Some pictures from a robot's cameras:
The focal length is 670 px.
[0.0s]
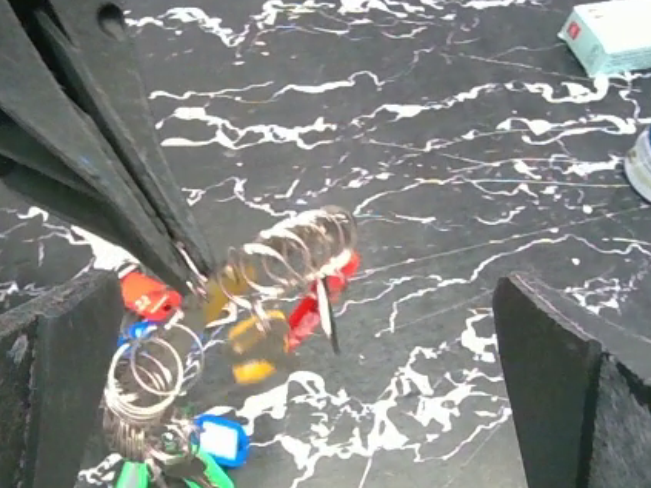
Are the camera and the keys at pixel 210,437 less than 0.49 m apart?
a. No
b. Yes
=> b.
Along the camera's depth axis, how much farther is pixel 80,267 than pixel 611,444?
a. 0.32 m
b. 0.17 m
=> a.
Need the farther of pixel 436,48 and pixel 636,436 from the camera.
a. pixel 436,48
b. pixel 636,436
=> a.
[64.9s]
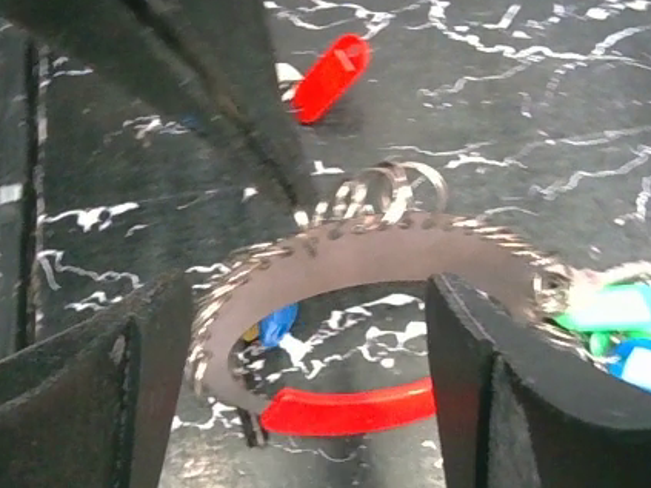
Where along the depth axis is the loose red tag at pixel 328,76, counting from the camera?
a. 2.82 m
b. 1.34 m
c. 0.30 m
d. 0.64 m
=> c.
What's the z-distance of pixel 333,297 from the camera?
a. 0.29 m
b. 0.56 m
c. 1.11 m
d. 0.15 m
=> a.
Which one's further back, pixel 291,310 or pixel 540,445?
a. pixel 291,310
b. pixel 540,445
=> a.
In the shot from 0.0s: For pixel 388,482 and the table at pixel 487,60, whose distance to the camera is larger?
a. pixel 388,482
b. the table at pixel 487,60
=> b.
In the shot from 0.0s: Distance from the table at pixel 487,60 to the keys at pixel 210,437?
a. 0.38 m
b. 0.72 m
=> a.
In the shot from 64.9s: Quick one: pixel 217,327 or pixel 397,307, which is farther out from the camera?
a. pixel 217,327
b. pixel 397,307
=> b.
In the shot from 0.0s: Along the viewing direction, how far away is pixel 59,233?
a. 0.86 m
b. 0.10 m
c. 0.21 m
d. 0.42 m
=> d.
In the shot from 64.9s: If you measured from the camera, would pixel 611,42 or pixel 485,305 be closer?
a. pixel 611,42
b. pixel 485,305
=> b.
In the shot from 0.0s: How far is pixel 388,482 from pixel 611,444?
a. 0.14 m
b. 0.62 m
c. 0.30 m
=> c.
